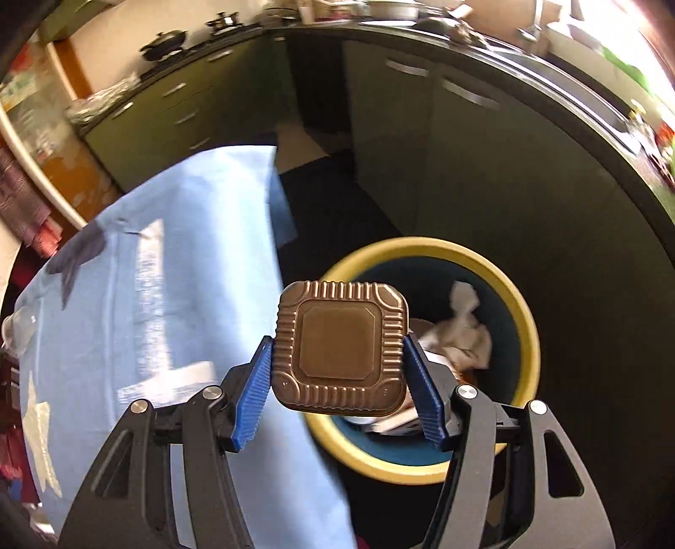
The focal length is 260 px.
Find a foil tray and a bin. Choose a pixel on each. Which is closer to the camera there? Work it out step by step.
Foil tray: at (341, 346), depth ~ 10.8 cm
Bin: at (530, 338), depth ~ 19.1 cm
Comparison: 10.8 < 19.1
Closer to the camera: foil tray
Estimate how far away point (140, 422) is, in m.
0.05
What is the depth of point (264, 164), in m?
0.34
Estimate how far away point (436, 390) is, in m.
0.08
